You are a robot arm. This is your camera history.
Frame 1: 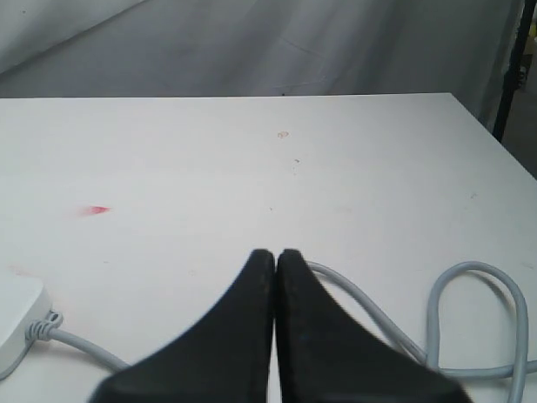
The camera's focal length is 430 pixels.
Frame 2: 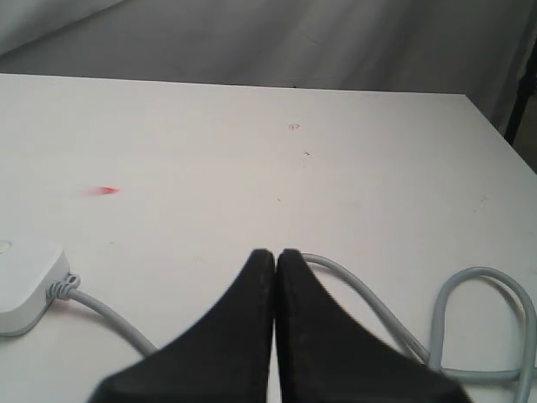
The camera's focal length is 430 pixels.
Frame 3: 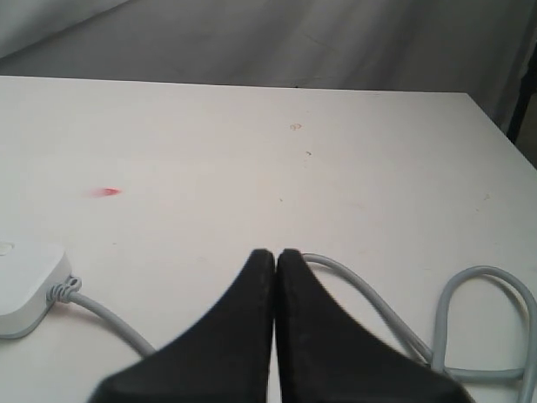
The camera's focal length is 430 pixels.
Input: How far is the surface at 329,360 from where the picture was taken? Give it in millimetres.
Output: 65 millimeters from the camera.
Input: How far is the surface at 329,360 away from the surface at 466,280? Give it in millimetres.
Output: roughly 334 millimeters
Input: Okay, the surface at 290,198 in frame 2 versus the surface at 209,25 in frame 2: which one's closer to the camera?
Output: It looks like the surface at 290,198 in frame 2 is nearer.
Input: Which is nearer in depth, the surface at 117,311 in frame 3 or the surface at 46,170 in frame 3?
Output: The surface at 117,311 in frame 3, by the look of it.
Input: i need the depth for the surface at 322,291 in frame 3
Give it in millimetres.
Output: Depth: 93 millimeters.
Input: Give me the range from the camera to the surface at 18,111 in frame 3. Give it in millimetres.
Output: Estimated at 564 millimeters.
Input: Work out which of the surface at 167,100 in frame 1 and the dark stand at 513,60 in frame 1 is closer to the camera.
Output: It looks like the surface at 167,100 in frame 1 is nearer.
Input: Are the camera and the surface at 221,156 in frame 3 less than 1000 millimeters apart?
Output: Yes
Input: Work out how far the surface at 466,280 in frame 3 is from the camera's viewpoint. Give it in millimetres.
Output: The surface at 466,280 in frame 3 sits about 358 millimeters away.
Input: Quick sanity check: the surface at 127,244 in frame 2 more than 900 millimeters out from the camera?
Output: No
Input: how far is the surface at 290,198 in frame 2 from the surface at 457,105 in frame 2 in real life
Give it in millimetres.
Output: Estimated: 371 millimeters.
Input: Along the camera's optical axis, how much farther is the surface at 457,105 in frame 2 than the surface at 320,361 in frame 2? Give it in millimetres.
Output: Around 589 millimeters deeper.
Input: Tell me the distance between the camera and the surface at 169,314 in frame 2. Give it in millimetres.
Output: That's 317 millimeters.
